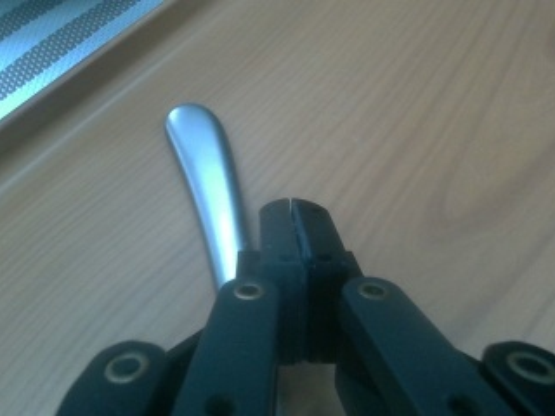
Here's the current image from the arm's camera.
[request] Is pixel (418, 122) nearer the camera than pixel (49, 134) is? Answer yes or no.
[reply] No
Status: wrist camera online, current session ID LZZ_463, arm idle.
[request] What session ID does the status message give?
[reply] The session ID is LZZ_463.
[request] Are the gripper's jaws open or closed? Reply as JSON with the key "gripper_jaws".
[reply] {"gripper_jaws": "closed"}
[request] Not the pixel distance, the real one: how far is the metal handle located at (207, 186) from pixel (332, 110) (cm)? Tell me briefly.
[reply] Roughly 5.4 cm.
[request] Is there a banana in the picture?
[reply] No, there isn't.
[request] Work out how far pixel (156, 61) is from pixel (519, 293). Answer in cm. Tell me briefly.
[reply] roughly 14.2 cm
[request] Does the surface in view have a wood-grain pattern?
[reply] Yes, the surface shows a wood-grain pattern.
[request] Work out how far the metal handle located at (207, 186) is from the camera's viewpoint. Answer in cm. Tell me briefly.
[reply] Close to 11.6 cm.
